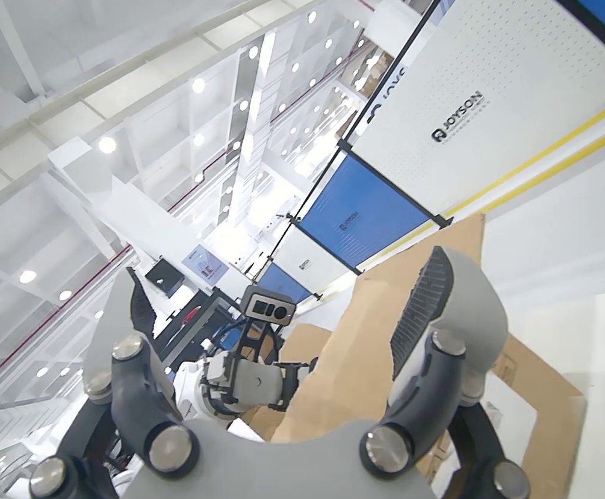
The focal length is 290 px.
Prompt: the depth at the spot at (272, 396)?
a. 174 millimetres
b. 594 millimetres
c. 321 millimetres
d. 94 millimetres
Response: c

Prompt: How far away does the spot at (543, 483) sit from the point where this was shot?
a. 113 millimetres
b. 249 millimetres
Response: b

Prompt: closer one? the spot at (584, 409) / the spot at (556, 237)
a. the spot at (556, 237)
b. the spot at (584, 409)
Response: b

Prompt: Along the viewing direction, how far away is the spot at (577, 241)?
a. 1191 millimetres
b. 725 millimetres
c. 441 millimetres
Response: a

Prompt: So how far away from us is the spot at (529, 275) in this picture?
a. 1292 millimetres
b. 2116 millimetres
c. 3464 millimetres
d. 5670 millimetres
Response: a

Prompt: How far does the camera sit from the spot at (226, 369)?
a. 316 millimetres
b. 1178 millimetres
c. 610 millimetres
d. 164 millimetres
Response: a

